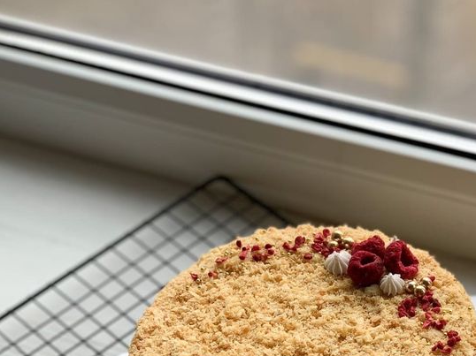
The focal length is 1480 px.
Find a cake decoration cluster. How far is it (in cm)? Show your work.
Pixel: (367, 274)
Opposite edges: (237, 239), (460, 335)
Apparent size = √((460 − 237)² + (335 − 239)²) = 243 px
Physical size ≈ 12.2 cm
Distance from the camera = focal length × physical size ÷ apparent size = 1480 × 12.2 ÷ 243 = 74.3 cm
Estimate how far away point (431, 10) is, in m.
0.902
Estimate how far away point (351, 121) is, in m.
0.904
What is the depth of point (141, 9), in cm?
96.8
